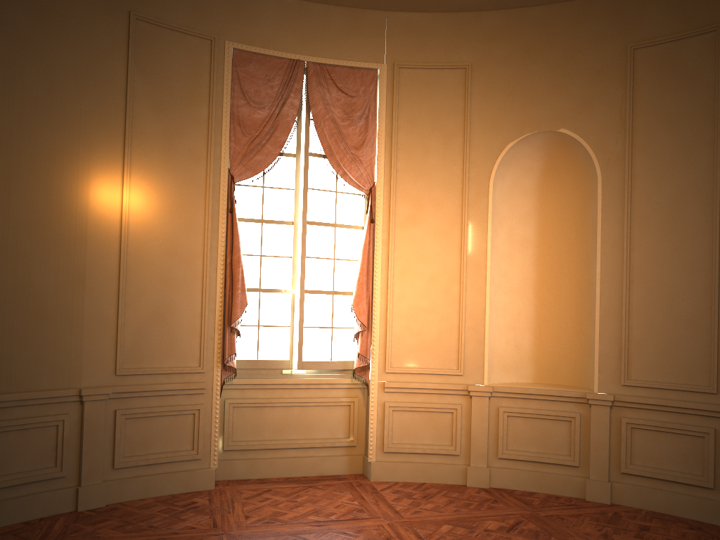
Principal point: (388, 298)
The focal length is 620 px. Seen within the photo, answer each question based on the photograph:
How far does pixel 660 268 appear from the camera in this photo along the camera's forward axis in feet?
16.3

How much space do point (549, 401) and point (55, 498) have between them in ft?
12.8

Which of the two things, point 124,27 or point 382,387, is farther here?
point 382,387

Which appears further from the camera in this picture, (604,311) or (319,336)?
(319,336)

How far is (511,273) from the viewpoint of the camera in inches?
230

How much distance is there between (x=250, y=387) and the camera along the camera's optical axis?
5.54 meters

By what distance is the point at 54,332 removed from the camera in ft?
14.6

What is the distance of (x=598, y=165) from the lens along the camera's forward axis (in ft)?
17.3

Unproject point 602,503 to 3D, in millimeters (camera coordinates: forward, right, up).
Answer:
(5089, 1748, -1667)

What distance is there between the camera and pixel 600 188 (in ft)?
17.2

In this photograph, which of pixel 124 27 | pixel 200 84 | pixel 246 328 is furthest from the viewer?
pixel 246 328

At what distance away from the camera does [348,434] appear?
581 cm

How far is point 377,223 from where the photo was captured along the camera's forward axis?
5.63 meters

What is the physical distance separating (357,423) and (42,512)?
2.61m

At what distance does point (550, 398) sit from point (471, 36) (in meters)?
3.31

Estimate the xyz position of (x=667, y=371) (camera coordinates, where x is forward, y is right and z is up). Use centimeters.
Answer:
(492, 220, -57)

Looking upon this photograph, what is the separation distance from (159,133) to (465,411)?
3477mm

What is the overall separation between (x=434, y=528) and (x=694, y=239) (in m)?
2.95

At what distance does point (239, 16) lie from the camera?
5333 mm

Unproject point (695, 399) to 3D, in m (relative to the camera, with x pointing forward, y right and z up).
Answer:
(4.79, 2.35, -0.77)

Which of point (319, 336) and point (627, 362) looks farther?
point (319, 336)

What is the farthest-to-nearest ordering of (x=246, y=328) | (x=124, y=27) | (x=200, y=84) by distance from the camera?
1. (x=246, y=328)
2. (x=200, y=84)
3. (x=124, y=27)

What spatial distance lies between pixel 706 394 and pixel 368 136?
3.51 m
